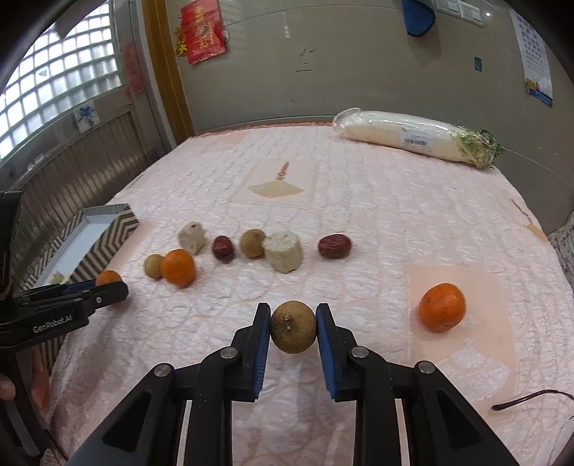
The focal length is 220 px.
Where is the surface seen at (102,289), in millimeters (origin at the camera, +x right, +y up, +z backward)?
(-159, -30, -138)

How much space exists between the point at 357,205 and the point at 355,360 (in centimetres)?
19.2

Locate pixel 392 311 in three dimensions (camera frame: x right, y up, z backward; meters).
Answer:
(0.074, -0.041, -0.142)

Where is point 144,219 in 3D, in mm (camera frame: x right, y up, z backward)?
(-217, 53, -281)

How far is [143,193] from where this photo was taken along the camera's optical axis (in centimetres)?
35.5

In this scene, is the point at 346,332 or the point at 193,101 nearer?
the point at 346,332

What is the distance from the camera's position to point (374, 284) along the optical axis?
0.16m

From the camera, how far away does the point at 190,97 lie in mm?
626

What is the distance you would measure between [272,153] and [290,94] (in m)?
0.39

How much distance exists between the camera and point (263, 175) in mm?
311

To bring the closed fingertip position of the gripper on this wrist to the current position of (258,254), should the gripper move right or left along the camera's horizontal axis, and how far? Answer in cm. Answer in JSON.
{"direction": "left", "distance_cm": 2.7}

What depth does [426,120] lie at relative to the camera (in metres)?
0.28

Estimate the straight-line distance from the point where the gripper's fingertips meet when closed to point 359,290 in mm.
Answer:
61

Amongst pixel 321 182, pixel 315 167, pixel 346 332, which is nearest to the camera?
pixel 346 332

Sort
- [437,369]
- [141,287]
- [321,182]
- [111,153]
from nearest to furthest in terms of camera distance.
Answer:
1. [437,369]
2. [141,287]
3. [321,182]
4. [111,153]

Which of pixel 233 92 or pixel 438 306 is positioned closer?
pixel 438 306

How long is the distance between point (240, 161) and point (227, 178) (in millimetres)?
60

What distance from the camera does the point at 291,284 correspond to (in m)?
0.17

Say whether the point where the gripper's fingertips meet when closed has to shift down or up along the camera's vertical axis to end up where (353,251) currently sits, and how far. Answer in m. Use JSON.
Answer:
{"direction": "up", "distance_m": 0.039}

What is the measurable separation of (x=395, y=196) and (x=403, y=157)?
0.438ft

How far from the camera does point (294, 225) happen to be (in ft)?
0.72

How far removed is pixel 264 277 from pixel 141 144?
728 millimetres

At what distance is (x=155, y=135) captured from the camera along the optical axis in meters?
0.60

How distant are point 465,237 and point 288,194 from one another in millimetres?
212

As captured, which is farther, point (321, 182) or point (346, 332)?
point (321, 182)

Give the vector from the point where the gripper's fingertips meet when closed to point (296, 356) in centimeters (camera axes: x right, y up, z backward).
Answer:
(0.4, -2.9, -0.2)

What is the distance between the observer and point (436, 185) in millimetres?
247
